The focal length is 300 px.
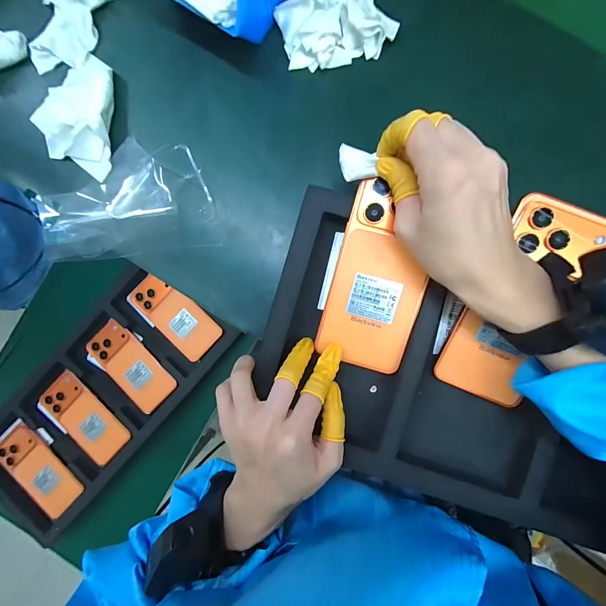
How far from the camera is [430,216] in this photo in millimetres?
188

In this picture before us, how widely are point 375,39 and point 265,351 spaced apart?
0.972 feet

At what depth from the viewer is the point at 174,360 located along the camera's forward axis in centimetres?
51.1

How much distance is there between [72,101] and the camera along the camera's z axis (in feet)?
0.939

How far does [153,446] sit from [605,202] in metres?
0.644

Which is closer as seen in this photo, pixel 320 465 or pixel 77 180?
pixel 320 465

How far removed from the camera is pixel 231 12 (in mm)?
242

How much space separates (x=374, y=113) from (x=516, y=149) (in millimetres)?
130

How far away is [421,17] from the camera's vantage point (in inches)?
10.55

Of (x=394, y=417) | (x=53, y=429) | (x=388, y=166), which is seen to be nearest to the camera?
(x=388, y=166)

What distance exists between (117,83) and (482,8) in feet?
1.121

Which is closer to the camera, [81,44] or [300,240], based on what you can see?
[300,240]

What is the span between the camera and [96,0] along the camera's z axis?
289mm

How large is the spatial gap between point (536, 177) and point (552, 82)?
0.266 feet

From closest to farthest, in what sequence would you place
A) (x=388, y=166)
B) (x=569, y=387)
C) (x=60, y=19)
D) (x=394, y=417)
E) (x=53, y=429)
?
(x=569, y=387)
(x=388, y=166)
(x=394, y=417)
(x=60, y=19)
(x=53, y=429)

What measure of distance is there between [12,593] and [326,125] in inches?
76.54

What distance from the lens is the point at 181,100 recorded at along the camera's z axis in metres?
0.293

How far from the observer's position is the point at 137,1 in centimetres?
29.6

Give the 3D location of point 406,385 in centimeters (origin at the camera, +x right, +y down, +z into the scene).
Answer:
(8.7, 6.9, 25.1)

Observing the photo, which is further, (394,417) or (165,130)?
(165,130)

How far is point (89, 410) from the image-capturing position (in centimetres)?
50.7

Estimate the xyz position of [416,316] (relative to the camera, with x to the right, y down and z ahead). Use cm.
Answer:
(9.6, 1.2, 25.2)

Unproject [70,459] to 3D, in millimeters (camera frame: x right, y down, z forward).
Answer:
(-385, 260, 497)
